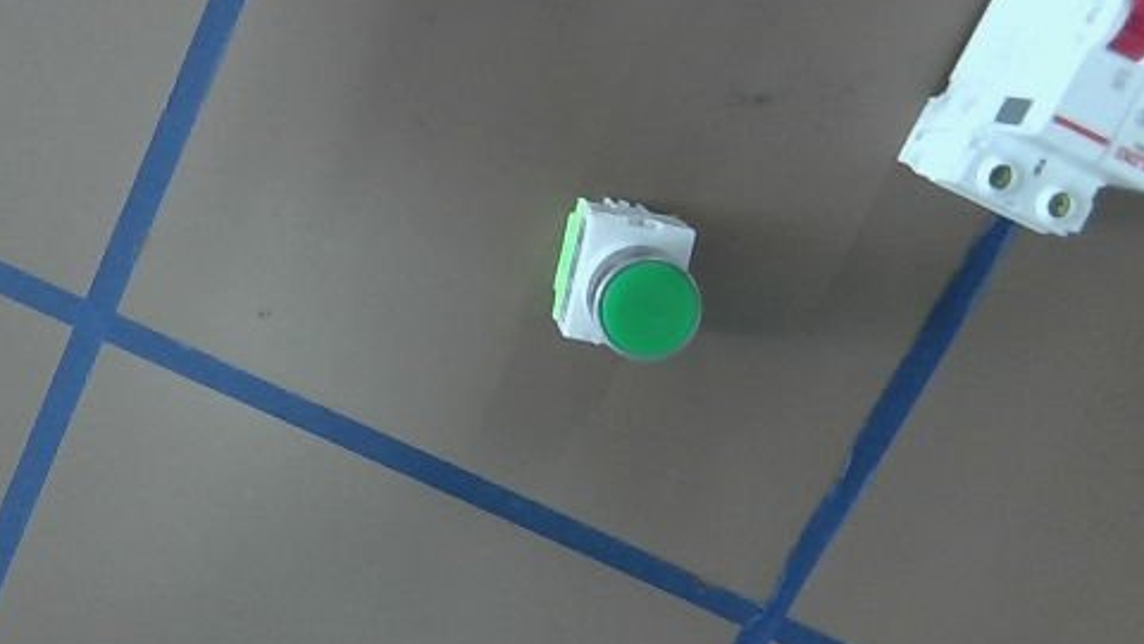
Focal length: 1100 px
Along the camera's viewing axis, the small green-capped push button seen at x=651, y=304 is twenty-eight centimetres out.
